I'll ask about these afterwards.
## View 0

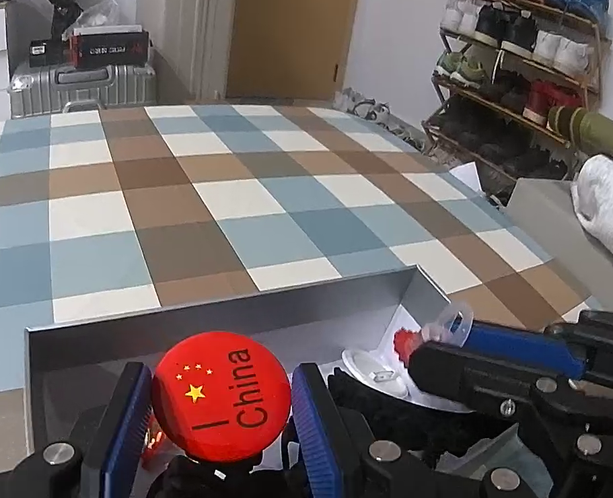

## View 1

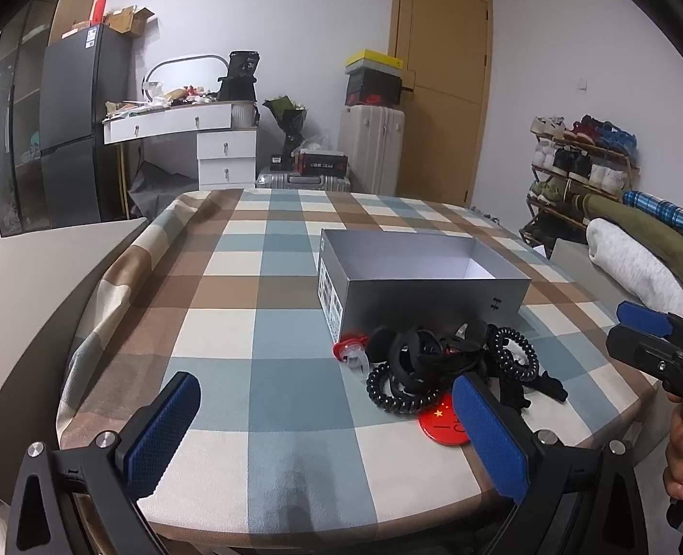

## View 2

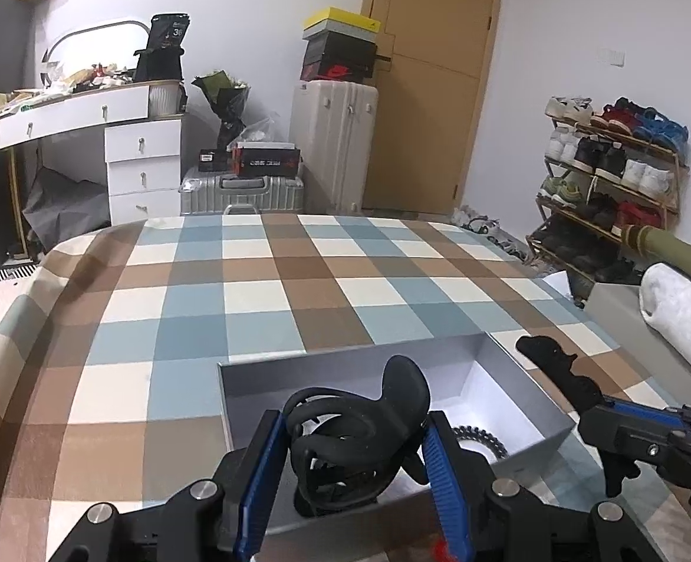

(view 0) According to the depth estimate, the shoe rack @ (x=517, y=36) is 44.5 inches from the camera.
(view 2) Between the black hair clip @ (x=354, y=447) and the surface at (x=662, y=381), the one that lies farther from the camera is the surface at (x=662, y=381).
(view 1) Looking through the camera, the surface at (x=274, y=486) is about 4.8 inches away.
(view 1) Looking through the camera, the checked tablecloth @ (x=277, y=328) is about 9.4 inches away.
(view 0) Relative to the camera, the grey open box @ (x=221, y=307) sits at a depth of 6.3 inches.
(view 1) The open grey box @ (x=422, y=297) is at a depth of 8.4 inches.
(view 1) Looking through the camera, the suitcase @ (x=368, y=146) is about 61.5 inches away.
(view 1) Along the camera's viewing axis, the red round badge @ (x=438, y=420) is 6.5 inches out.
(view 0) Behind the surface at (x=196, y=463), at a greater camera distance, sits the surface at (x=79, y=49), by 35.1 inches.
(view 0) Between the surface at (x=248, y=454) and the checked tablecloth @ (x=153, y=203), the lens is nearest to the surface at (x=248, y=454).
